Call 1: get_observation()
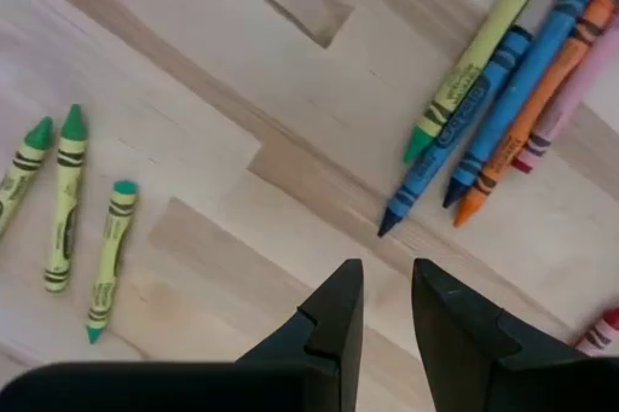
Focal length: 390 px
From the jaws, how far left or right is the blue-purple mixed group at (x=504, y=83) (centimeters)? 4.3 right
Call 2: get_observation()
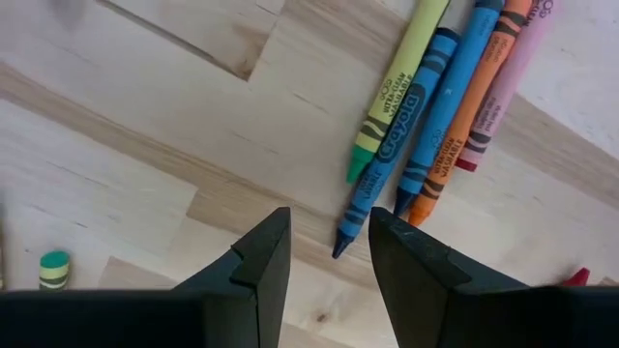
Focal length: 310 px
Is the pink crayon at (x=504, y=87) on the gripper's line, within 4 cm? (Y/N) N
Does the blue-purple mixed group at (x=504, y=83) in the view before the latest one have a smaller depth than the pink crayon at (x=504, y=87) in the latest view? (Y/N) N
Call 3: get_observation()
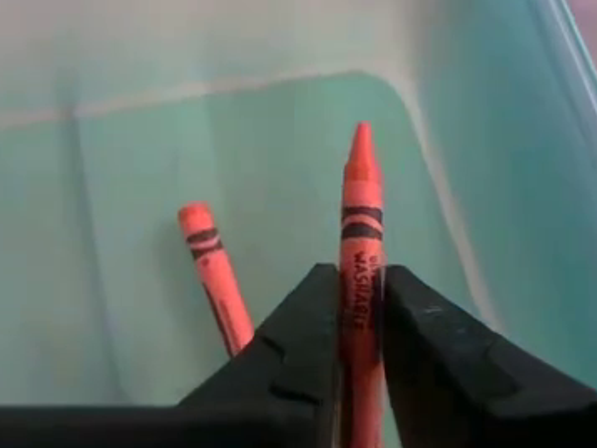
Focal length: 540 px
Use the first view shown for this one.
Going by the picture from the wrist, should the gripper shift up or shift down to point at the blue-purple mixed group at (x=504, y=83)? up
